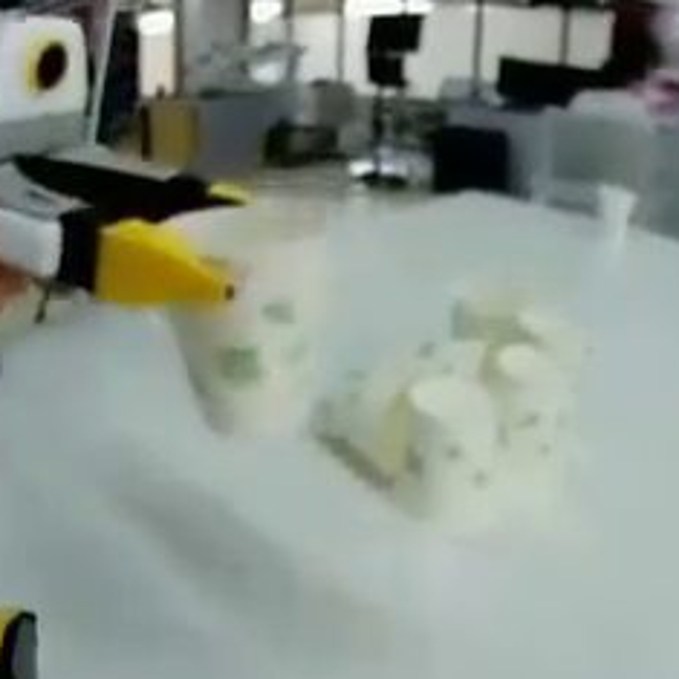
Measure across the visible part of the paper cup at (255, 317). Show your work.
Real size ~ 6.0 cm
Endpoints: (171, 317), (325, 317)
Size in pixels = 325 - 171 = 154 px
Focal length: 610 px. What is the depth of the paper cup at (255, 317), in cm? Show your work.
Depth = focal length * real size / size in pixels = 610 * 6.0 / 154 = 23.8 cm
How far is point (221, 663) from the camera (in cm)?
27.6
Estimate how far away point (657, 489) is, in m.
0.410
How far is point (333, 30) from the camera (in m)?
5.748
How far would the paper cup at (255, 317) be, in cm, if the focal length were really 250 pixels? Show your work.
Depth = focal length * real size / size in pixels = 250 * 6.0 / 154 = 9.7 cm
